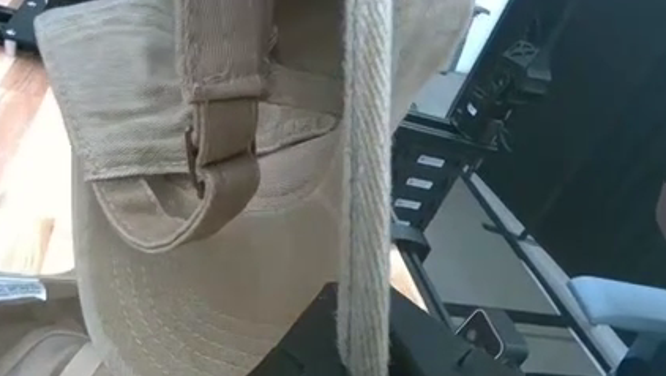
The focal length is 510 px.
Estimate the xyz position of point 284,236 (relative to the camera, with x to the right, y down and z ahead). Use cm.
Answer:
(-1.5, 1.5, 15.4)

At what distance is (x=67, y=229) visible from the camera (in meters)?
0.383

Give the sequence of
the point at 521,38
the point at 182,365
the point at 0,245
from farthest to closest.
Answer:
the point at 521,38, the point at 0,245, the point at 182,365

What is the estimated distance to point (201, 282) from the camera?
0.153 meters

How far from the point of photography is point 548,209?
239.3 cm

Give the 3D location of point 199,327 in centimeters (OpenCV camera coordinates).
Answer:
(-4.0, 4.2, 15.1)

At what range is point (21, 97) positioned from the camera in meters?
0.511

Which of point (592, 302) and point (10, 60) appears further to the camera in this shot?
point (592, 302)

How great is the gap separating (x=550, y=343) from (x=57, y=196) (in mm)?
1884

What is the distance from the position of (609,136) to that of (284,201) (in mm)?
2311

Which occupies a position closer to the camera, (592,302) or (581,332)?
(592,302)

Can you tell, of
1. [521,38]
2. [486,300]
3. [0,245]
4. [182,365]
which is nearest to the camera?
[182,365]

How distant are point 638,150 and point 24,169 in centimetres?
215.7

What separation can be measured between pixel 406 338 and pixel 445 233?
2.278 meters

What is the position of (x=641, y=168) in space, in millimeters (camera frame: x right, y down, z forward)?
(1182, -74, 1998)

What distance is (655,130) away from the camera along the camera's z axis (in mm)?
1964

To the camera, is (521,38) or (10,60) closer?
(10,60)

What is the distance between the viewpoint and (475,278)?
2.070 metres

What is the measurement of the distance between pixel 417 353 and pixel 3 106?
0.541 meters

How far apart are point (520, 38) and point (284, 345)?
2.535ft

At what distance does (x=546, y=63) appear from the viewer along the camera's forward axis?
76.1 centimetres

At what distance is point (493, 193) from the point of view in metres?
2.727

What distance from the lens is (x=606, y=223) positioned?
2110mm
